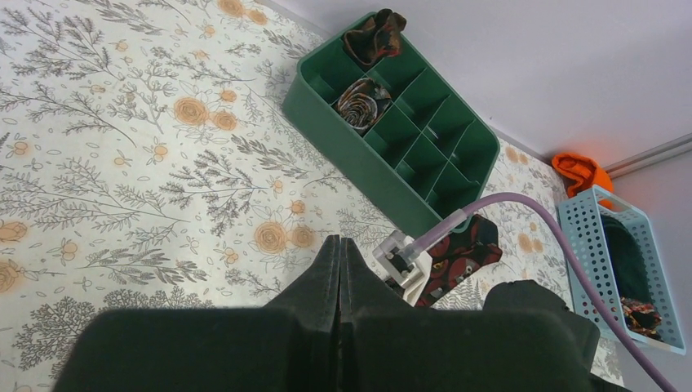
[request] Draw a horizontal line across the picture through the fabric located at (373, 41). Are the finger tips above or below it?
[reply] The finger tips appear below the fabric located at (373, 41) in the picture.
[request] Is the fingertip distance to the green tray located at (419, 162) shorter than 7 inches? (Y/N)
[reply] N
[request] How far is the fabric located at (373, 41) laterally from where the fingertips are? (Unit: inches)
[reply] Roughly 1.5 inches right.
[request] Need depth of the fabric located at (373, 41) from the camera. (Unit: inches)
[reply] The depth is 19.6 inches.
